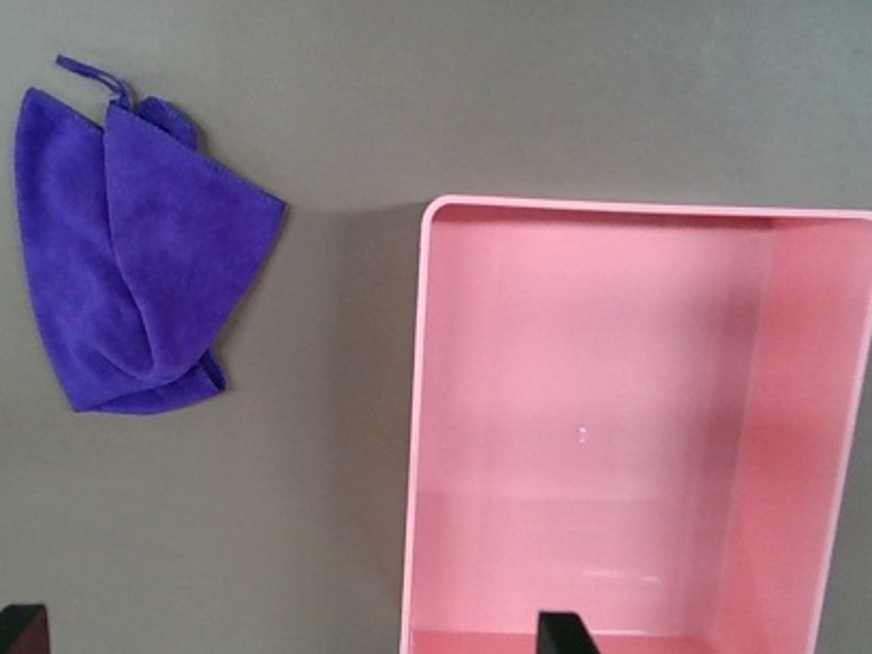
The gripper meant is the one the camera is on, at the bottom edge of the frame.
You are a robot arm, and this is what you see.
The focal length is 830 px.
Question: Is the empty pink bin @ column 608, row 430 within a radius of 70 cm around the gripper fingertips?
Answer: yes

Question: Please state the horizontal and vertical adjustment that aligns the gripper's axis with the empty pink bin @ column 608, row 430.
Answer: 18.2 cm right, 5.4 cm down

